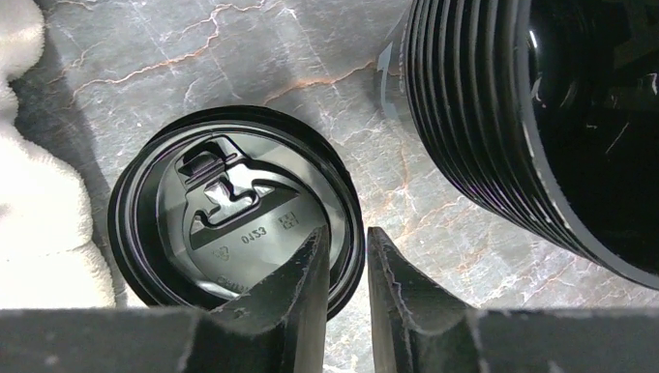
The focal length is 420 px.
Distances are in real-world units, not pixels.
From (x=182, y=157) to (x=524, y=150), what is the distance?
12.3cm

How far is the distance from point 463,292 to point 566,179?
11.2 cm

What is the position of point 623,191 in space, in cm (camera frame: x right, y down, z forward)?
(8.0, 0.1, 10.9)

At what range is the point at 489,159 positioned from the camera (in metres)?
0.076

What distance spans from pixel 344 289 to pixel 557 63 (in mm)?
115

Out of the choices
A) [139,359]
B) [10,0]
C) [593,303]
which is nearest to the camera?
[139,359]

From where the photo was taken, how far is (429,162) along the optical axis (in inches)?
8.07

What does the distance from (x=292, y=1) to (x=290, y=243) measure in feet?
0.342

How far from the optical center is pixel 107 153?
0.606 ft

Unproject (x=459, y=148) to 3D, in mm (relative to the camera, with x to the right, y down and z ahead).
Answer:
(27, -8, 87)

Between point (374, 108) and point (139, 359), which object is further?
point (374, 108)

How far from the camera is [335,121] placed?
0.195m

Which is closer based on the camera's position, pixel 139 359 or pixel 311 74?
pixel 139 359

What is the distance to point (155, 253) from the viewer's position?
0.165 meters

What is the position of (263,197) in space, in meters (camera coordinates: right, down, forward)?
(-0.024, 0.004, 0.159)

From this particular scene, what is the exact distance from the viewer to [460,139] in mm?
84

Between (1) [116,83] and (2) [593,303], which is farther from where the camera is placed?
(2) [593,303]

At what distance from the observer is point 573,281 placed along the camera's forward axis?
0.230m

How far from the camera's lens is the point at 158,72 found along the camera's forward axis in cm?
18.1

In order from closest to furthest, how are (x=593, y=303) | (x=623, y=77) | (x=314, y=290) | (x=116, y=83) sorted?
(x=314, y=290) → (x=623, y=77) → (x=116, y=83) → (x=593, y=303)

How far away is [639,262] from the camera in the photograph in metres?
0.077

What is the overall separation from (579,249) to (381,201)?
5.36 inches
